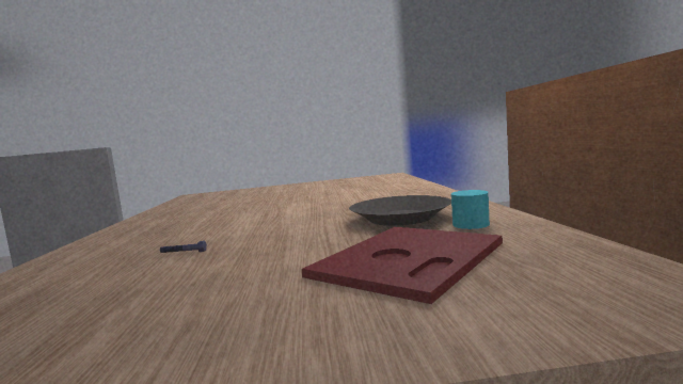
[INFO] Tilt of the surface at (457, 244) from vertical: 90 deg
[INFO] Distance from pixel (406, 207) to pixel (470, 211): 6.0 inches
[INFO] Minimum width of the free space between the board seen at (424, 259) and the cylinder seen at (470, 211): 1.8 inches
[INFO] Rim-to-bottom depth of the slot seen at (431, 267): 0.2 inches
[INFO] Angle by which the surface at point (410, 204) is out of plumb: 61 deg
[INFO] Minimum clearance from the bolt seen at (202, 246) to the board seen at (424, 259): 7.2 inches
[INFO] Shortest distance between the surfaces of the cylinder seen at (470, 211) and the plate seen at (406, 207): 0.5 inches
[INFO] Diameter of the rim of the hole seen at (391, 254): 1.5 inches
